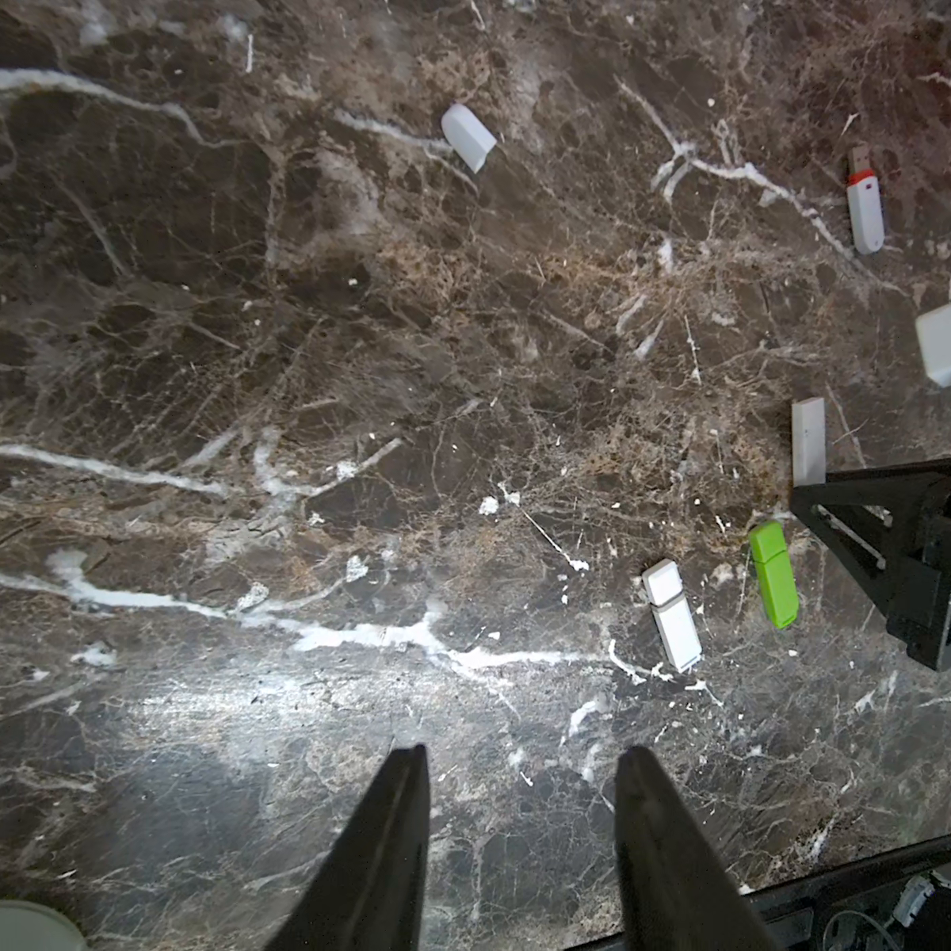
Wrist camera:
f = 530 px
How should the jaws travel relative to themselves to get to the small white cap near column 469, row 136? Reply in plain English.
0.02 m to the left, 0.11 m up and 0.18 m forward, gripper frame.
